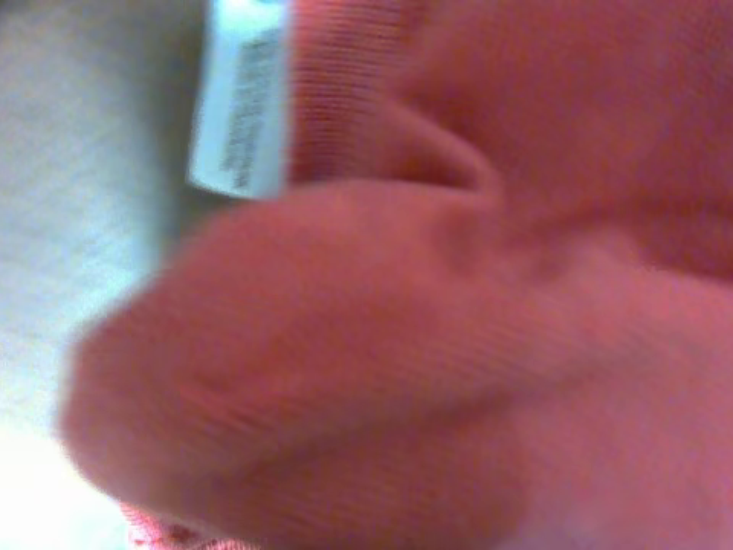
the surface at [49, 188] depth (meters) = 0.079
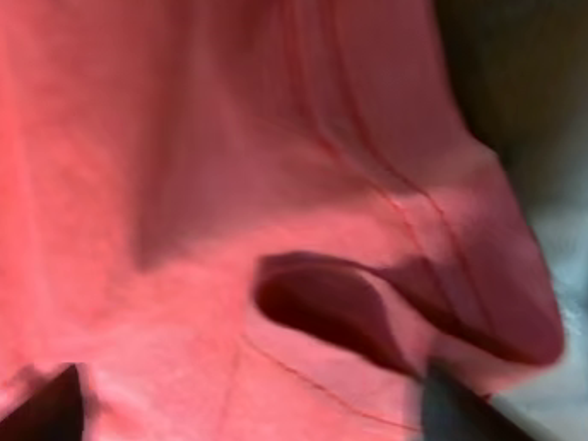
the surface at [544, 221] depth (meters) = 0.093
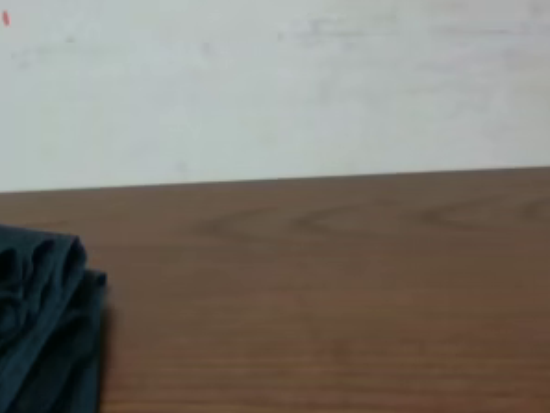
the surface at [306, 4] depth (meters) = 0.552
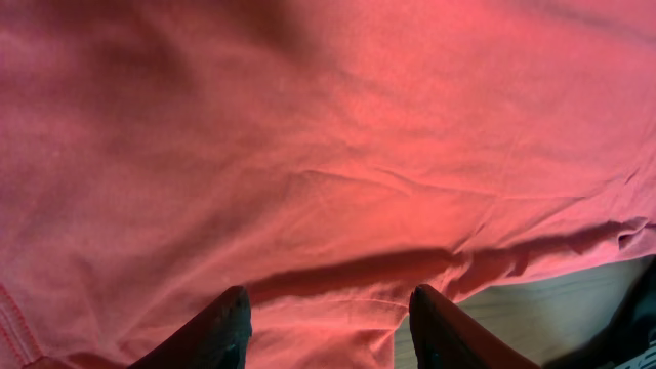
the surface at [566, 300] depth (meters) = 0.368
